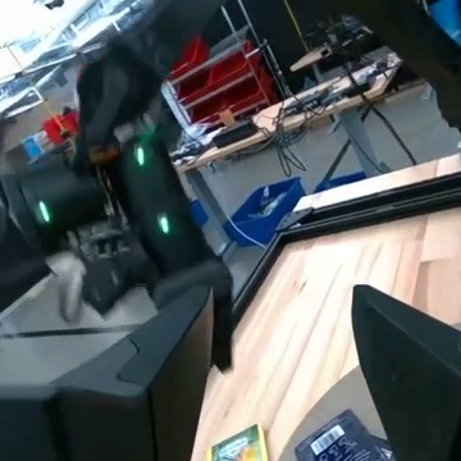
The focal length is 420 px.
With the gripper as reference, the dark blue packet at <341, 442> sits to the right.
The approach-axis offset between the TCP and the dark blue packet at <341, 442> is 17.4 cm.
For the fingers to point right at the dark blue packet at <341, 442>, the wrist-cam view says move down.
